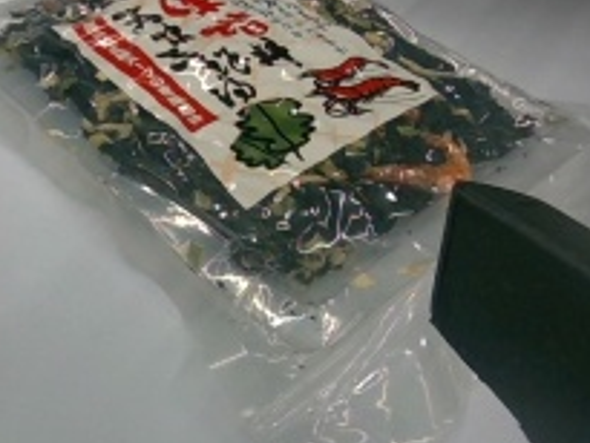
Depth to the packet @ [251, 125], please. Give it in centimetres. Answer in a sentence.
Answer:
The distance between the lens and the packet @ [251, 125] is 21.9cm.
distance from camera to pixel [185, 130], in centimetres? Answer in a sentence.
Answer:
From the lens, pixel [185, 130] is about 21.2cm away.
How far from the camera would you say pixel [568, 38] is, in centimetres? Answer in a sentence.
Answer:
In camera coordinates, pixel [568, 38] has a depth of 32.3cm.
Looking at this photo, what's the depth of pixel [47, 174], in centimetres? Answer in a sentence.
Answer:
Pixel [47, 174] has a depth from the camera of 21.2cm.
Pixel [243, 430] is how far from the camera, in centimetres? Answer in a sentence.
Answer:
The estimated depth of pixel [243, 430] from the camera is 16.5cm.
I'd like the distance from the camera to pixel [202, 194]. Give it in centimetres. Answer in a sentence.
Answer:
Pixel [202, 194] appears at a camera distance of 19.6cm.
